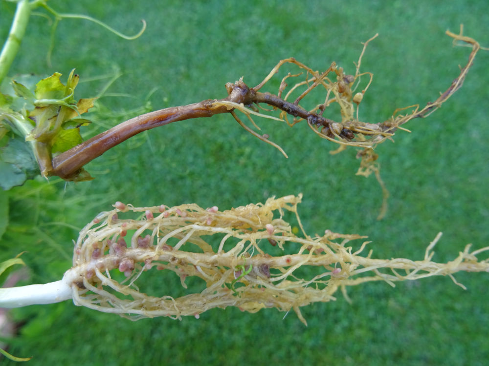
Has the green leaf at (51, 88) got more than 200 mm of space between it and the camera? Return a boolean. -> False
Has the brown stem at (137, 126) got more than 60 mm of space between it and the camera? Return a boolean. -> True
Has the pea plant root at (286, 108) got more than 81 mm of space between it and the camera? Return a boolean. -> True
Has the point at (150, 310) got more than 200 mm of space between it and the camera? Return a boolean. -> False
